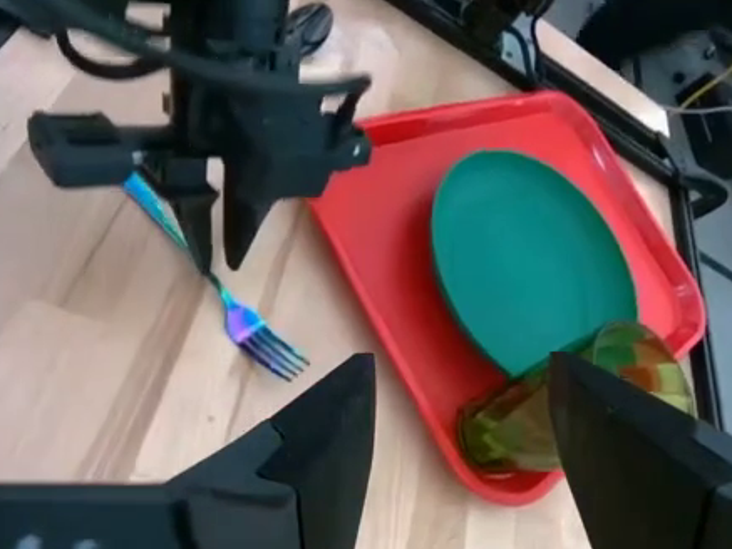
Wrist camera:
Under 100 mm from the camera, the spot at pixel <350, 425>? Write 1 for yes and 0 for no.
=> 1
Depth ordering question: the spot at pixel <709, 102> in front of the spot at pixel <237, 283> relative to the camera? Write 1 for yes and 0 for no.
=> 0
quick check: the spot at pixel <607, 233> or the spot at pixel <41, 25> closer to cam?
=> The closer one is the spot at pixel <41, 25>.
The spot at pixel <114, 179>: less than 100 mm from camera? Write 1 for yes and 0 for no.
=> 0
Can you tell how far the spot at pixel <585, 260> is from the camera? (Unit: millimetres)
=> Somewhere near 554 mm.
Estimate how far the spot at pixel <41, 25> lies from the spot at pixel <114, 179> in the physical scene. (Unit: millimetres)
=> Somewhere around 212 mm.
